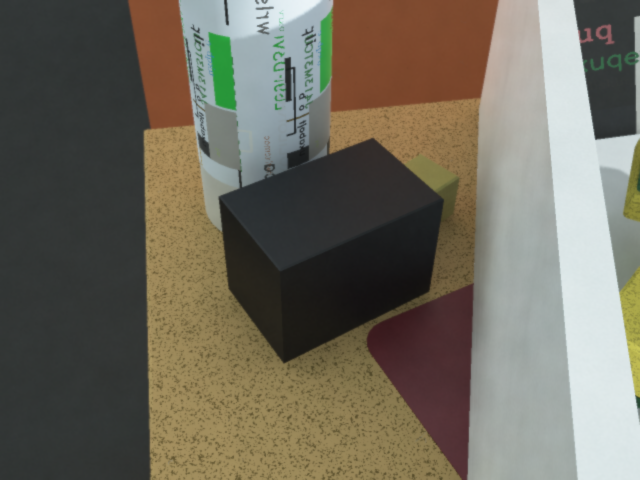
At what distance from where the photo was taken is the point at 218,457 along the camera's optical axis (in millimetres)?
339

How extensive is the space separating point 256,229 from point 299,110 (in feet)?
0.239

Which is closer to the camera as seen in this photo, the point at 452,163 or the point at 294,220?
the point at 294,220

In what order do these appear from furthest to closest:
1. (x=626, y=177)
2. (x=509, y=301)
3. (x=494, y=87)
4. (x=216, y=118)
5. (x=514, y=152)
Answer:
1. (x=626, y=177)
2. (x=494, y=87)
3. (x=216, y=118)
4. (x=514, y=152)
5. (x=509, y=301)

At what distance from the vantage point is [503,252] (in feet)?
1.000

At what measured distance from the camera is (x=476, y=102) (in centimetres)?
54.8

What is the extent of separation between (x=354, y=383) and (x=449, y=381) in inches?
1.83

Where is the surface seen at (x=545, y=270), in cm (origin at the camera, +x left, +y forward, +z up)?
(-6.2, 20.9, -0.8)

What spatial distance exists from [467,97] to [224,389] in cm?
51.0

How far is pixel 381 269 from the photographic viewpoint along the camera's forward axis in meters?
0.373

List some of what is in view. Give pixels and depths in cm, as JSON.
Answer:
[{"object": "box", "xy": [329, 245], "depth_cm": 34.2}]

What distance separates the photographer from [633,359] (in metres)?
0.341

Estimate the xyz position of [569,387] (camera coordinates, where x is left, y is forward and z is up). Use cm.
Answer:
(-5.4, 16.4, -3.2)

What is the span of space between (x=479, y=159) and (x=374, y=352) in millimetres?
166

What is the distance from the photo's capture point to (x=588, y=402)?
16.0 centimetres

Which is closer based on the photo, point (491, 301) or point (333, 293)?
point (491, 301)

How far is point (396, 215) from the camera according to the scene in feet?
1.171

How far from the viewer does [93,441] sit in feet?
3.486
